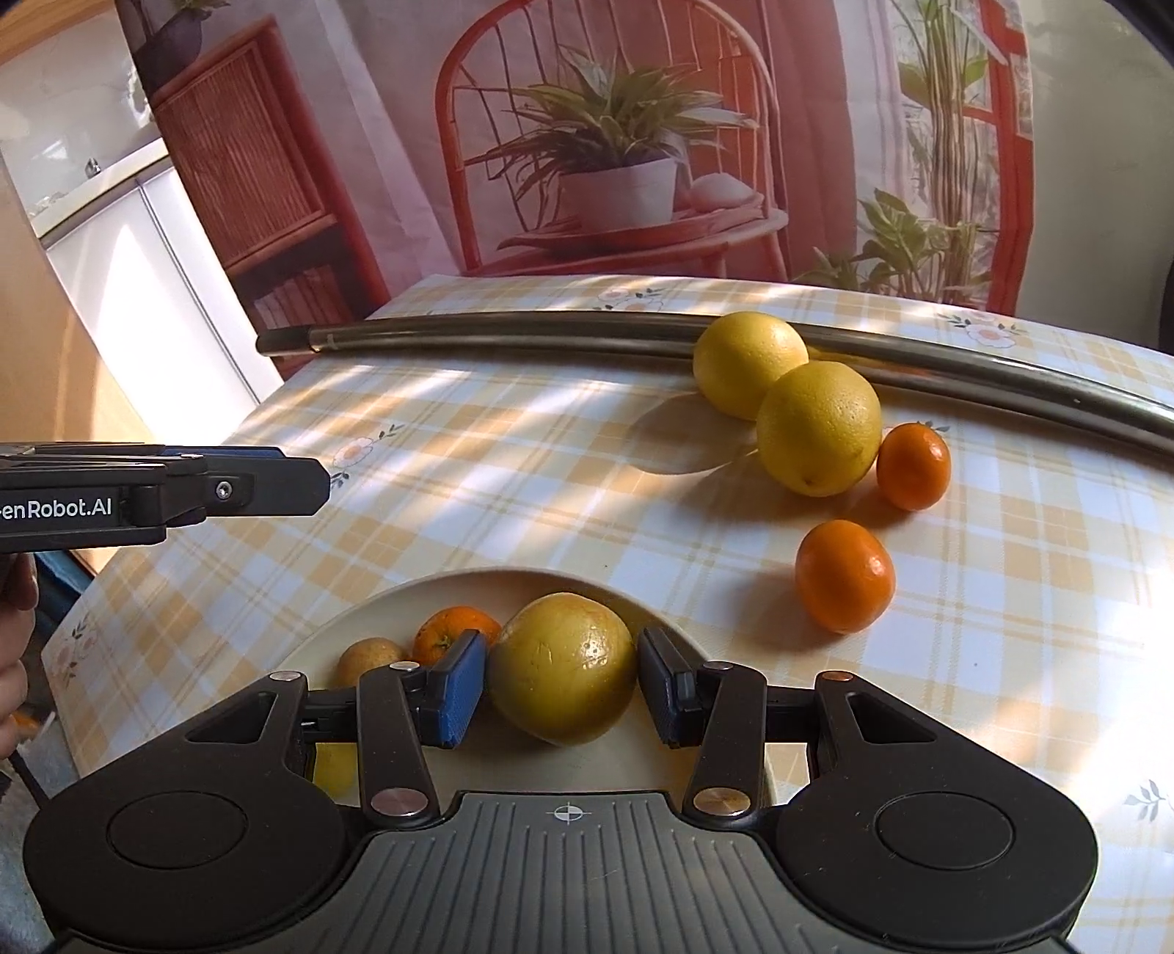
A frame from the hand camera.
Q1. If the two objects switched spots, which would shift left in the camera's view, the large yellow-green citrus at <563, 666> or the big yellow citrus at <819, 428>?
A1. the big yellow citrus

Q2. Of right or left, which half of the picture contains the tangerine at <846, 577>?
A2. right

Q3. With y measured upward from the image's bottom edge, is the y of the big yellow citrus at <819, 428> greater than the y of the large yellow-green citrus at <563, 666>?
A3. yes

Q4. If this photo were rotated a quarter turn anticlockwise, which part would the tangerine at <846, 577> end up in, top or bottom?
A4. top

